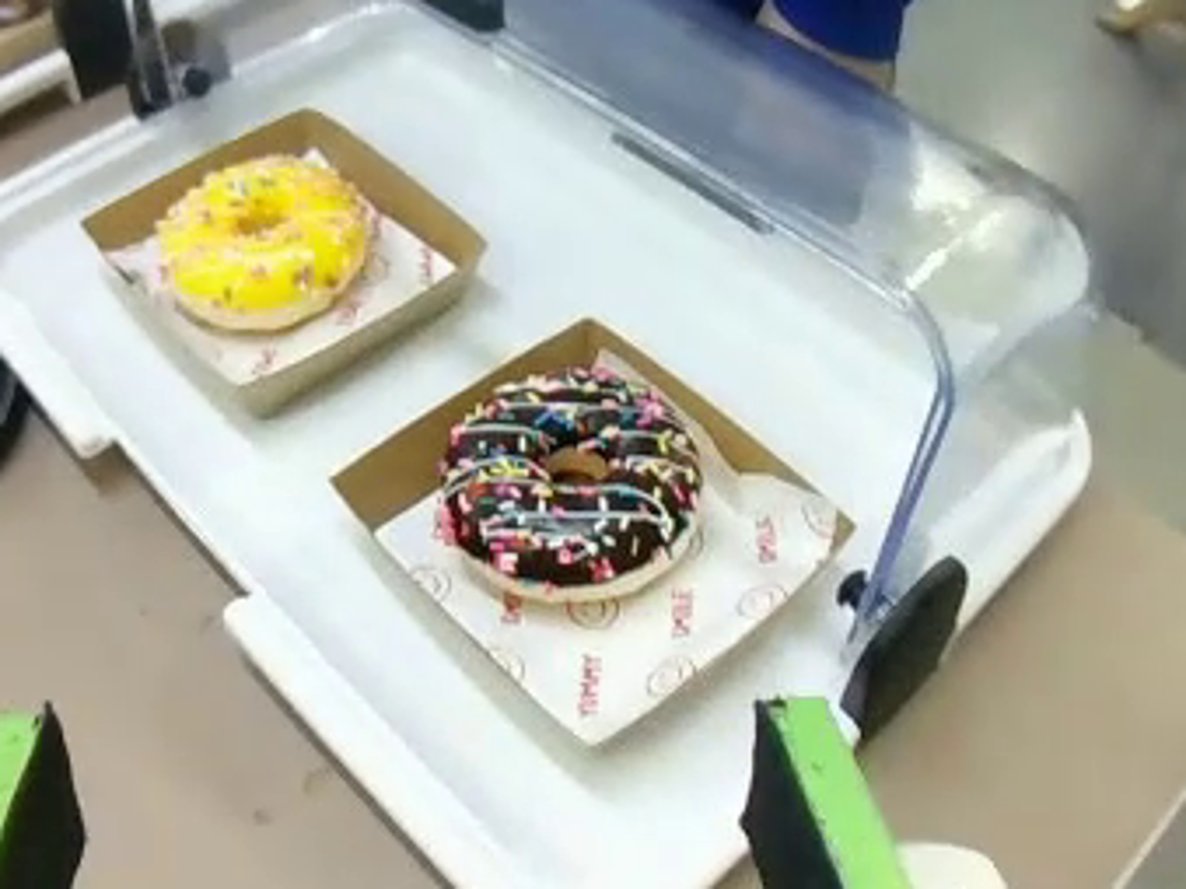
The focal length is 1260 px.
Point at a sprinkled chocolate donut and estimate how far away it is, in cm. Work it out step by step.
Position in the image: (572, 474)
Edges: (442, 477), (701, 477)
Apparent span = 701 − 442 = 259 px
Real span ≈ 9.1 cm
Depth = focal length × real span / apparent span = 1260 × 9.1 / 259 = 44.3 cm
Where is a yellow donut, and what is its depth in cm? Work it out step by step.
Position in the image: (267, 239)
Edges: (170, 272), (369, 215)
Apparent span = √((369 − 170)² + (272 − 215)²) = 207 px
Real span ≈ 8.9 cm
Depth = focal length × real span / apparent span = 1260 × 8.9 / 207 = 54.2 cm
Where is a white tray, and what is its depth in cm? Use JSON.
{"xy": [579, 848], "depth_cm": 38.0}
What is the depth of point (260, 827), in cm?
39.2
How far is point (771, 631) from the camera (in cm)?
42.8
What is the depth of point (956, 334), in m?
0.300
